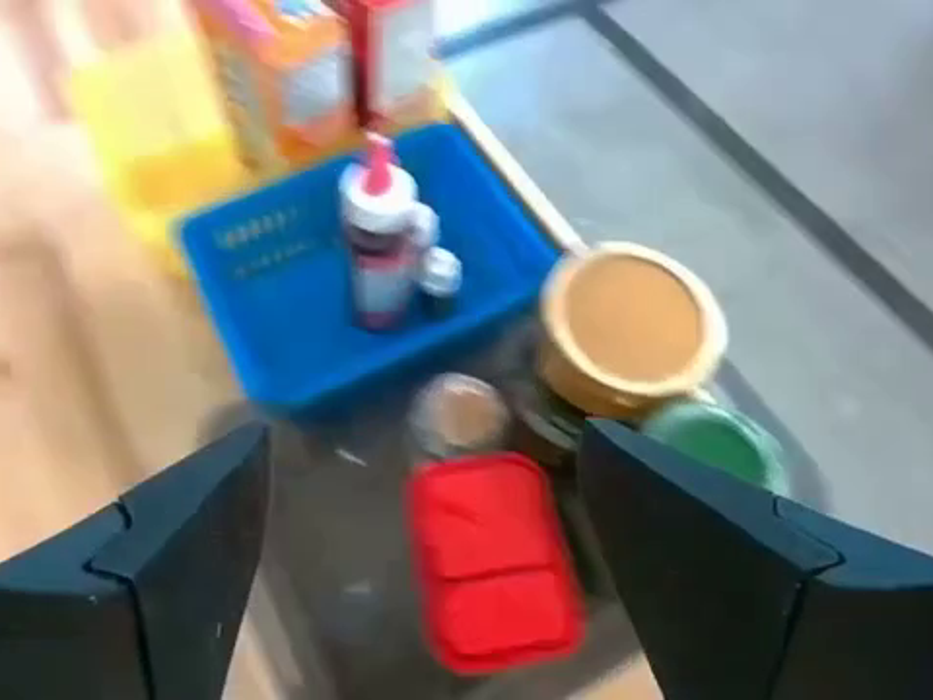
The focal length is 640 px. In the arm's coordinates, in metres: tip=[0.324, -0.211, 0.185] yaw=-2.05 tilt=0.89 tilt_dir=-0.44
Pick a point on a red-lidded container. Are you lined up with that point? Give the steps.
Red-lidded container: at (502, 599)
Going straight down, the gripper lands at: (426, 577)
Offset right in the picture: about 0.023 m
Offset up in the picture: about -0.008 m
Picture right, in the arm's axes = (cos(yaw), sin(yaw)) = (cos(-2.05), sin(-2.05)) = (-0.461, -0.887)
Picture up, in the arm's axes = (-sin(yaw), cos(yaw)) = (0.887, -0.461)
Move = offset right * picture right + offset up * picture up = 0.023 * (-0.461, -0.887) + (-0.008) * (0.887, -0.461) = (-0.018, -0.017) m
Goal = tip + move = (0.324, -0.211) + (-0.018, -0.017) = (0.306, -0.228) m
Distance to move = sqrt((-0.018)^2 + (-0.017)^2) = 0.025 m
Lined up (within 0.02 m)? 0.025 >= 0.02, so no
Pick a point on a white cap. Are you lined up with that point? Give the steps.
White cap: at (442, 263)
Going straight down, the gripper lands at: (426, 577)
Offset right in the picture: about 0.013 m
Offset up in the picture: about 0.151 m
Picture right, in the arm's axes = (cos(yaw), sin(yaw)) = (cos(-2.05), sin(-2.05)) = (-0.461, -0.887)
Picture up, in the arm's axes = (-sin(yaw), cos(yaw)) = (0.887, -0.461)
Move = offset right * picture right + offset up * picture up = 0.013 * (-0.461, -0.887) + 0.151 * (0.887, -0.461) = (0.128, -0.081) m
Goal = tip + move = (0.324, -0.211) + (0.128, -0.081) = (0.452, -0.292) m
Distance to move = sqrt(0.128^2 + (-0.081)^2) = 0.151 m
Lined up (within 0.02 m)? 0.151 >= 0.02, so no
